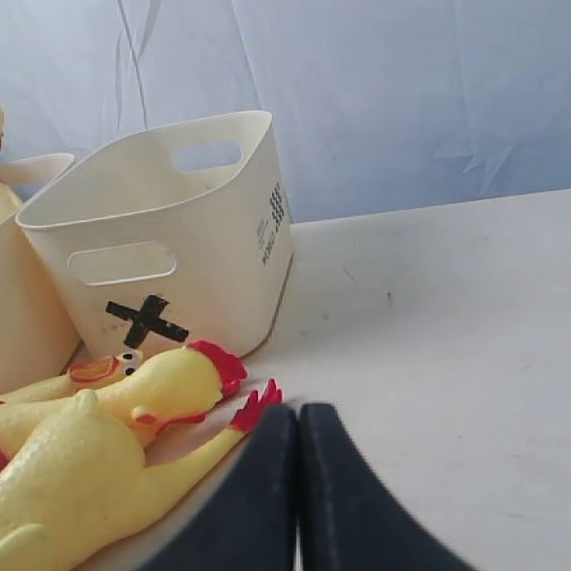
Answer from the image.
Input: The yellow rubber chicken at pixel (78, 488) right of the gripper? Answer yes or no.
Output: No
Input: Quick check: fingertips to the yellow rubber chicken at pixel (78, 488), along the approach axis, how far? No need to be exact. Write numbers in words.
Output: One hundred eighty-four millimetres
Input: need the TCP aimed at the yellow rubber chicken at pixel (78, 488), camera frame up or down?
Output: Down
